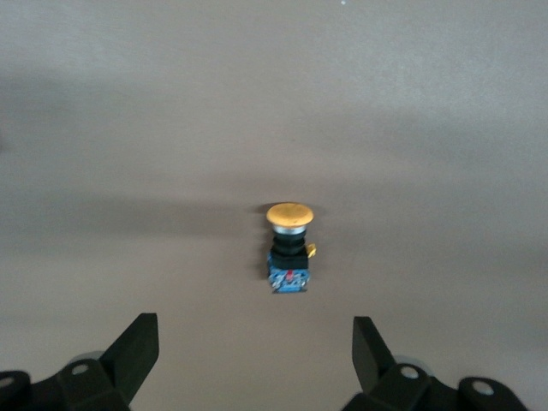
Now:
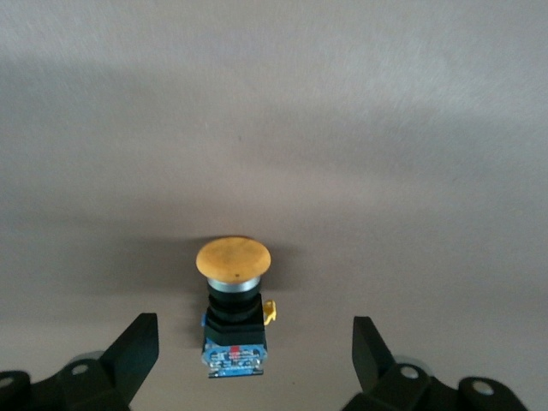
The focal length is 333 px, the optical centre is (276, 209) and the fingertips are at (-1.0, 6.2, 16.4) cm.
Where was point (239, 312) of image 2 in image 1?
[293, 247]
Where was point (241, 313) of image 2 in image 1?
[294, 248]
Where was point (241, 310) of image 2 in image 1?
[294, 246]
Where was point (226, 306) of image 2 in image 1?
[285, 243]
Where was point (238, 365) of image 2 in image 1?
[291, 284]
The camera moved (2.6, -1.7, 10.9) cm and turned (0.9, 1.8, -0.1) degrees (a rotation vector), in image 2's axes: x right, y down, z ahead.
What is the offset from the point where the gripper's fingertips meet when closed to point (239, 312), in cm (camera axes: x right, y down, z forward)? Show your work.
In image 1: (293, 247)
Lens distortion: small
With the camera's turn undone = (293, 247) rotated by (-0.9, -1.8, 0.1) degrees = (282, 252)
Disparity in y = 252 - 312 = -60 px
Pixels from centre = 252 - 209 = 43 px
Depth = (focal length × move down - pixels from centre × move ahead) / disparity = (333 × (-1.7) - 43 × 10.9) / (-60) = (-566.1 - 468.7) / (-60) = -1034.8 / (-60) = 17.2 cm
Right of the camera = (x - centre x) × depth / focal length = (239 - 276) × 17.2 / 333 = -1.9 cm
Down from the camera = (y - centre y) × depth / focal length = (312 - 209) × 17.2 / 333 = 5.3 cm
Offset = (right, down, depth) - fingertips = (-1.9, 5.3, 17.2) - (-1.0, 6.2, 16.4) = (-0.9, -0.9, 0.8) cm
Between the fingers? maybe
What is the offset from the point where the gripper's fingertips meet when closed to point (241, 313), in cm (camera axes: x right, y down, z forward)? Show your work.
In image 1: (294, 248)
Lens distortion: small
With the camera's turn undone = (294, 248) rotated by (-0.9, -1.8, 0.1) degrees = (283, 253)
Disparity in y = 253 - 313 = -60 px
Pixels from centre = 253 - 209 = 44 px
Depth = (focal length × move down - pixels from centre × move ahead) / disparity = (333 × (-1.7) - 44 × 10.9) / (-60) = (-566.1 - 479.6) / (-60) = -1045.7 / (-60) = 17.4 cm
Right of the camera = (x - centre x) × depth / focal length = (241 - 276) × 17.4 / 333 = -1.8 cm
Down from the camera = (y - centre y) × depth / focal length = (313 - 209) × 17.4 / 333 = 5.4 cm
Offset = (right, down, depth) - fingertips = (-1.8, 5.4, 17.4) - (-1.0, 6.2, 16.4) = (-0.8, -0.8, 1.0) cm
Between the fingers? maybe
